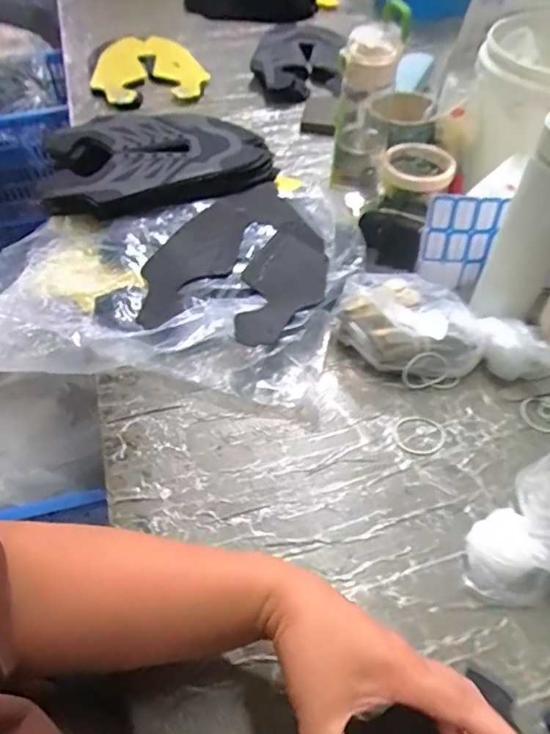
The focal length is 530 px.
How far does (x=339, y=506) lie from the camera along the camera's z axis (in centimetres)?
47.0

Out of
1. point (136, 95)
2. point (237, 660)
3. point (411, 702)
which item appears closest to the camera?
point (411, 702)

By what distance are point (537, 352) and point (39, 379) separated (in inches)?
25.84

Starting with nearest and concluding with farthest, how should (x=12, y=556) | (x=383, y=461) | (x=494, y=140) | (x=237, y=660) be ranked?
(x=12, y=556) < (x=237, y=660) < (x=383, y=461) < (x=494, y=140)

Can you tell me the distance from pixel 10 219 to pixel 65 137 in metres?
0.855

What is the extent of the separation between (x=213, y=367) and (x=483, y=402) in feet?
0.929

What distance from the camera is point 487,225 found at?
23.16 inches

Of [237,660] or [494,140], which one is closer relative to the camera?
[237,660]

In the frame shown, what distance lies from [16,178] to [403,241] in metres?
1.101

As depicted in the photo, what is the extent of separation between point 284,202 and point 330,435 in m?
0.309

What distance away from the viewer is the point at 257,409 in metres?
0.537

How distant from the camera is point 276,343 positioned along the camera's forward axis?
54.4 cm

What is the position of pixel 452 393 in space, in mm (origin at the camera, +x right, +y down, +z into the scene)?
(186, 27, 554)

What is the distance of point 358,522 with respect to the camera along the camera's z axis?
18.18 inches

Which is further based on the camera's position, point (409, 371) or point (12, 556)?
point (409, 371)

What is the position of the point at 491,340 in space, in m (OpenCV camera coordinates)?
(0.220, -0.026, 0.538)

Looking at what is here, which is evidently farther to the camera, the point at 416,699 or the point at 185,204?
the point at 185,204

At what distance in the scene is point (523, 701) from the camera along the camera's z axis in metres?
0.375

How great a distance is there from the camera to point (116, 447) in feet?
1.650

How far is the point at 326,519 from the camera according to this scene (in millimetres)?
463

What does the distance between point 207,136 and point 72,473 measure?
519mm

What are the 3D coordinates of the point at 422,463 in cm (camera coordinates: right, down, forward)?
(13.9, 9.1, 50.0)

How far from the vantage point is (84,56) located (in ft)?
3.580
